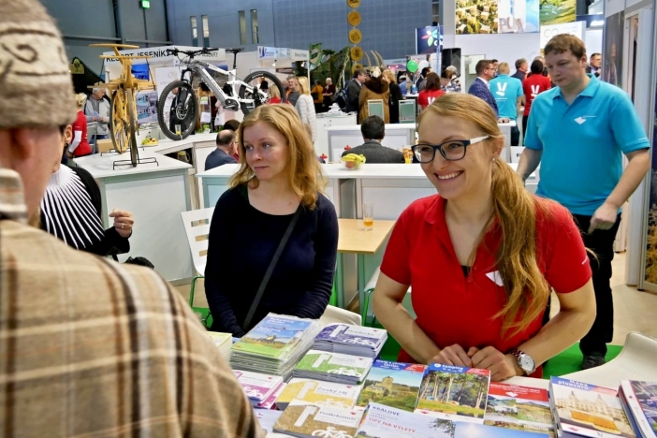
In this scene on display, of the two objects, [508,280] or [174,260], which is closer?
[508,280]

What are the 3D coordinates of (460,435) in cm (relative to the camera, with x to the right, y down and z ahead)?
(26, 43, 114)

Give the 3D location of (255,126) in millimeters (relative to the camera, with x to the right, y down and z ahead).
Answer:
(-290, -369, 2289)

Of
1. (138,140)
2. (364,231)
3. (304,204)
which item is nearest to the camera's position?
(304,204)

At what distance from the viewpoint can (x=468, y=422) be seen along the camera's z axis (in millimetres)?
1188

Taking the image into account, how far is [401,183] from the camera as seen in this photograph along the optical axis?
3.93 meters

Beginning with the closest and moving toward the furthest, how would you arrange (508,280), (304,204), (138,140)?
1. (508,280)
2. (304,204)
3. (138,140)

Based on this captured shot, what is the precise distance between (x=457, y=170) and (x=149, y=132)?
7.21 meters

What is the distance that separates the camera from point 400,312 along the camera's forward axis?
1.80 meters

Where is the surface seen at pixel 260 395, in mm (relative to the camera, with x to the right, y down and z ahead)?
(-159, 413, 1341)

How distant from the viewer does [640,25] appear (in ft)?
13.0

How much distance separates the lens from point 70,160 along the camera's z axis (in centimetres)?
634

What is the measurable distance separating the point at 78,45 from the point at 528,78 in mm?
13360

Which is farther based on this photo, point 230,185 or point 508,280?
point 230,185

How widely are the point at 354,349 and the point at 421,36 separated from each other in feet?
43.7

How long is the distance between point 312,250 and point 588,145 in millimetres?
1538

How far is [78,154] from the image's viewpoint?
7641 millimetres

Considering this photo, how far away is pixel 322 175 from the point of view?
96.0 inches

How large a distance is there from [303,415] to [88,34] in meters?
18.1

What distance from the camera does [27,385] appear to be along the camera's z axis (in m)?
0.43

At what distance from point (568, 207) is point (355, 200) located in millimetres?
1624

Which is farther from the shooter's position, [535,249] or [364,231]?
[364,231]

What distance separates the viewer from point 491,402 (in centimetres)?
130
